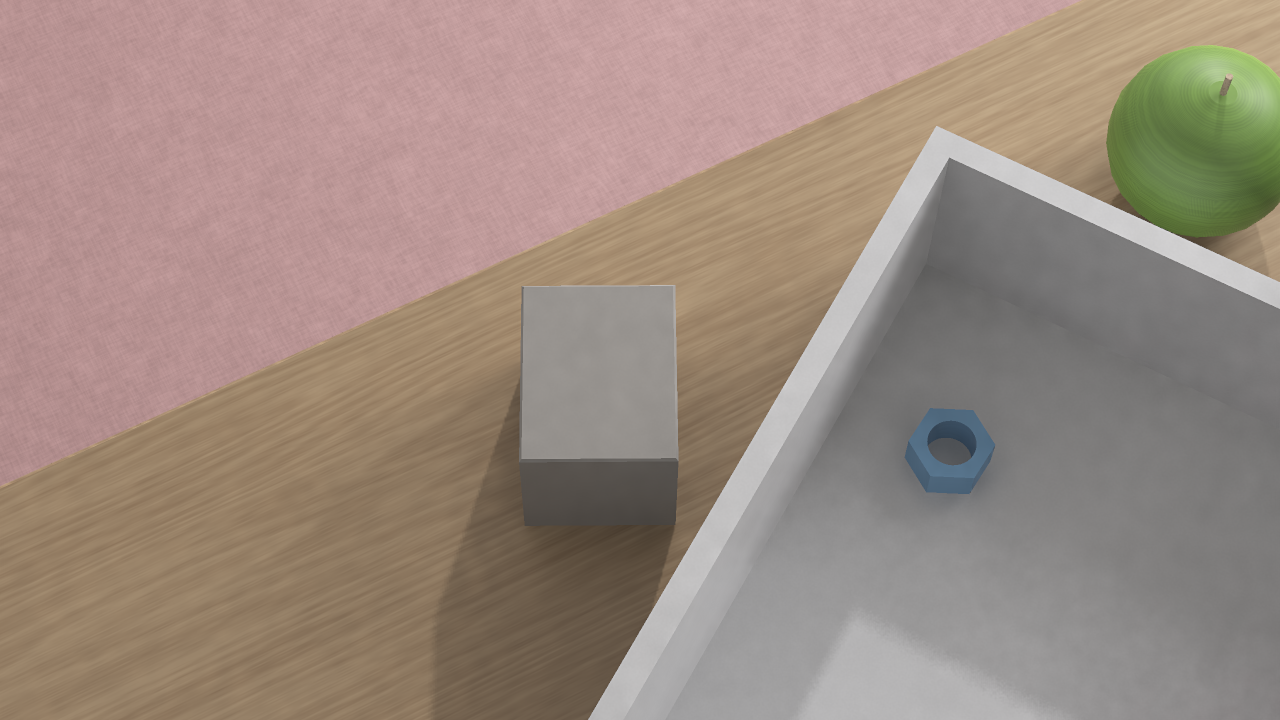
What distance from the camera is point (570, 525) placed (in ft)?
2.789

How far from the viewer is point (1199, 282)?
0.817m

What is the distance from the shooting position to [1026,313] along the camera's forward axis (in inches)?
34.89

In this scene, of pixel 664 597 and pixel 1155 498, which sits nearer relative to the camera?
pixel 664 597

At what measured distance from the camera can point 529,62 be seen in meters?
2.061

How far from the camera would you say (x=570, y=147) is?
2.024 meters

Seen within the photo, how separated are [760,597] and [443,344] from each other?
147 millimetres

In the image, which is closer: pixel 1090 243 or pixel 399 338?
pixel 1090 243

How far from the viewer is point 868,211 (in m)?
0.909

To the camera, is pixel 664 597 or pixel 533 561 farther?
pixel 533 561

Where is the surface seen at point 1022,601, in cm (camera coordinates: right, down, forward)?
(12.8, 8.1, 83.6)

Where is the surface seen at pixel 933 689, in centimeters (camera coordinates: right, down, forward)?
(9.7, 10.9, 82.2)

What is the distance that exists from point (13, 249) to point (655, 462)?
4.202 feet

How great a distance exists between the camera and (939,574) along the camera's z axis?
84.0 centimetres

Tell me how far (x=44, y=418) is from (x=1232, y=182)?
124.7 centimetres

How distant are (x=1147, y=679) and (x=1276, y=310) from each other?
12.9 centimetres

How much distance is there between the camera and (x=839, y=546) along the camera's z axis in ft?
2.772

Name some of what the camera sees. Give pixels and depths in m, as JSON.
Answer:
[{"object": "box", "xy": [598, 405], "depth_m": 0.813}]
